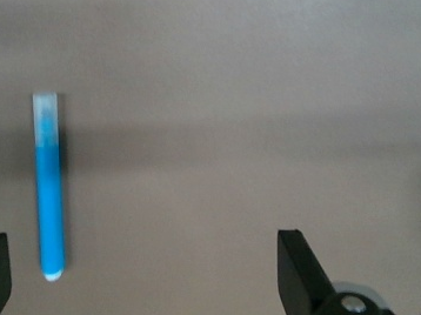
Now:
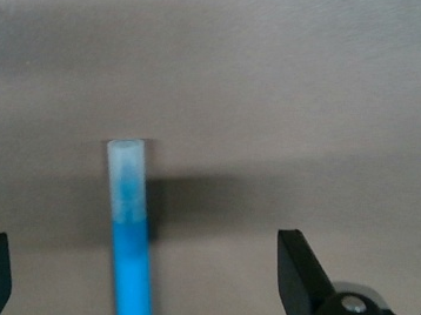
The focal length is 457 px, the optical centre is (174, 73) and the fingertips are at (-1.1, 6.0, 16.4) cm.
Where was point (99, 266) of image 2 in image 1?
[25, 186]
